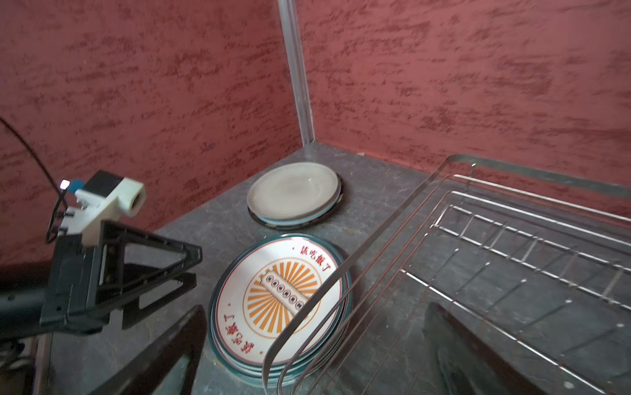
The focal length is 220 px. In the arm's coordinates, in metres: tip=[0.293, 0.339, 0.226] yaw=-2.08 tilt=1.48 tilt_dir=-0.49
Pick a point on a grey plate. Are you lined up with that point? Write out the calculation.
Grey plate: at (293, 191)
Going straight down, the gripper lands: below the image
Error right in the image ≈ -0.067 m
Error up in the image ≈ 0.385 m
Image right, in the arm's axes = (cos(yaw), sin(yaw)) = (cos(-2.08), sin(-2.08)) = (-0.487, -0.873)
Image up, in the arm's axes = (-sin(yaw), cos(yaw)) = (0.873, -0.487)
Move = error right × image right + error up × image up = -0.067 × (-0.487, -0.873) + 0.385 × (0.873, -0.487) = (0.369, -0.129) m
Target = tip + move = (0.293, 0.339) + (0.369, -0.129) = (0.662, 0.210) m
Distance to move = √(0.369² + (-0.129)²) = 0.391 m
Lined up (within 0.02 m)? 0.391 ≥ 0.02, so no
